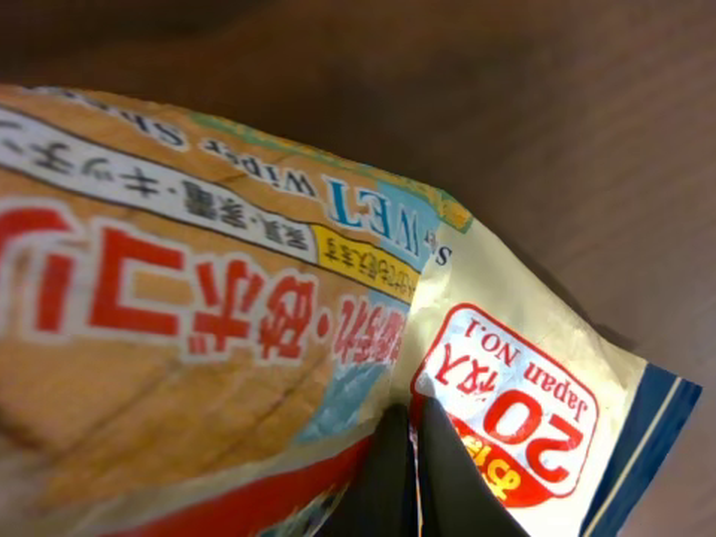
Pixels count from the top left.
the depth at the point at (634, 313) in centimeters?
11.2 centimeters.
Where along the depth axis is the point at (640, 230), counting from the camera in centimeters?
10.4 centimeters.
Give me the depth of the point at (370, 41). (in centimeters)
7.6 centimeters.
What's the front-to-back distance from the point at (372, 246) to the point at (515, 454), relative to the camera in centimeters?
3.3 centimeters.
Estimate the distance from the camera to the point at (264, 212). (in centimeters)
6.4 centimeters.
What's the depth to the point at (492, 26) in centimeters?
8.0 centimeters.
